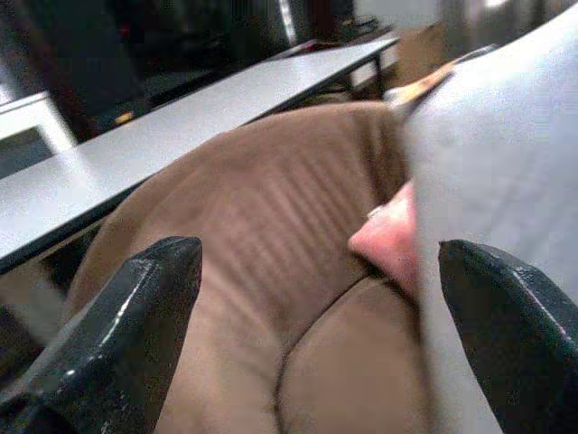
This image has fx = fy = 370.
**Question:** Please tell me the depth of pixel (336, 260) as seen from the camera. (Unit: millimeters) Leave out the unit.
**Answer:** 710

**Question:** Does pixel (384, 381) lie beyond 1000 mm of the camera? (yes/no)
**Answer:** no

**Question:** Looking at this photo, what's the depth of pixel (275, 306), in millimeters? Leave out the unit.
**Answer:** 622

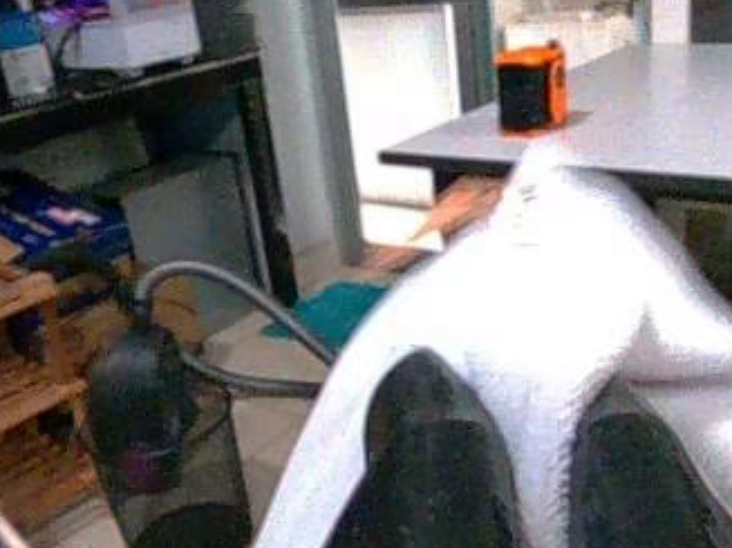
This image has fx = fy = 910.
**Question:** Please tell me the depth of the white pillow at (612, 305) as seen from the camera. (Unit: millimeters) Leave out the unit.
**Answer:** 91

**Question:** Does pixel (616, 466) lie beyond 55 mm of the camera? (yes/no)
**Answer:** yes

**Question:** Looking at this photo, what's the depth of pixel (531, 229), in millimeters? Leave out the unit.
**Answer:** 109

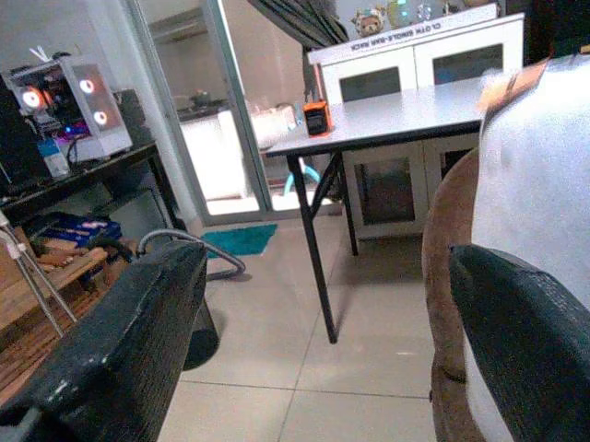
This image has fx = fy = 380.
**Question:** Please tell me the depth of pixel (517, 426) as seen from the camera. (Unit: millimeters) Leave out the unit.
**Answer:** 73

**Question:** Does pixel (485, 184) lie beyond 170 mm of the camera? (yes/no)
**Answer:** yes

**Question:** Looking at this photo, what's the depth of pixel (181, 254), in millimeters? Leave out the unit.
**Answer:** 82

